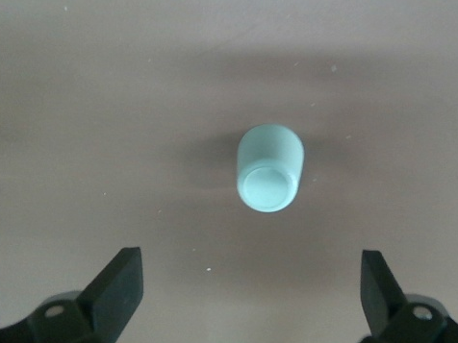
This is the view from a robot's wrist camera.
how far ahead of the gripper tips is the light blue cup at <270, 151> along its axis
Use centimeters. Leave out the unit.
20.5
